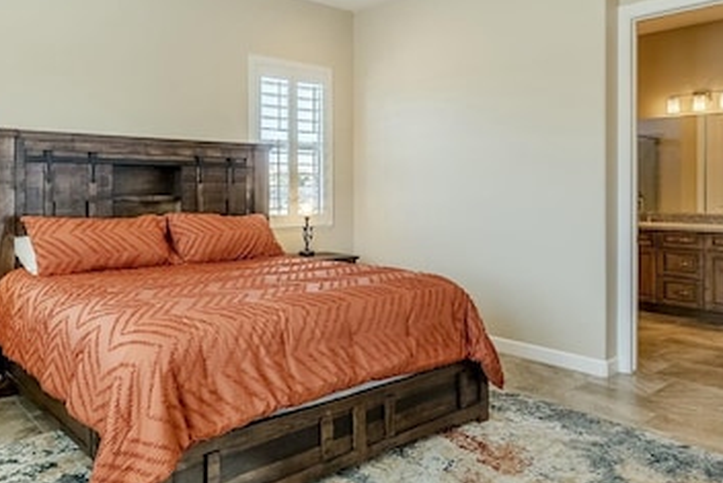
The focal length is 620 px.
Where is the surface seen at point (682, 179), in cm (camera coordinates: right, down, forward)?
(340, -69, 692)

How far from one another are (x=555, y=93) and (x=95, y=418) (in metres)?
3.71

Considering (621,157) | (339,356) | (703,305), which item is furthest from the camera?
(703,305)

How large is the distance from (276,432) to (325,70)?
3.98 metres

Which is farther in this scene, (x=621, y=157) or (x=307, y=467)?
(x=621, y=157)

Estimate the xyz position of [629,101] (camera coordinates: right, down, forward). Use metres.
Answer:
(1.82, -0.97, 4.35)

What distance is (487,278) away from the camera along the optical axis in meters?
5.06

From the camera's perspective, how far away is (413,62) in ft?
17.8

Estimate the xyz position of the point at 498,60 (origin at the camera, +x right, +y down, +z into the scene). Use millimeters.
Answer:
(1050, -1423, 4823)

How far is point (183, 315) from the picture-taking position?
242 cm

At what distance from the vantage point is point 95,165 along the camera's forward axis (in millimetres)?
4119

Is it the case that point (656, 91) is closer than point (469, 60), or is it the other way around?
point (469, 60)

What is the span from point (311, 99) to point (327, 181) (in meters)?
0.79

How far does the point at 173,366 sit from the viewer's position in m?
2.18

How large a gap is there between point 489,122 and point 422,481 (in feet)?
9.81

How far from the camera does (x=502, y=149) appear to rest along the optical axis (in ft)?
16.0

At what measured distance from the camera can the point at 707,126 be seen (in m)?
6.66

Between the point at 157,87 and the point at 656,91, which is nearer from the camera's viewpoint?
the point at 157,87

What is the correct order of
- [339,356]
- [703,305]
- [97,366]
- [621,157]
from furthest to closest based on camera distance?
[703,305]
[621,157]
[339,356]
[97,366]

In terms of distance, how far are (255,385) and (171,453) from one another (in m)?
0.43

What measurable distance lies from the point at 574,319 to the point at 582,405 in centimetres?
85

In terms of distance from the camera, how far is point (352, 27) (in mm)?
5924

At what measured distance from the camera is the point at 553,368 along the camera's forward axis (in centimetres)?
463
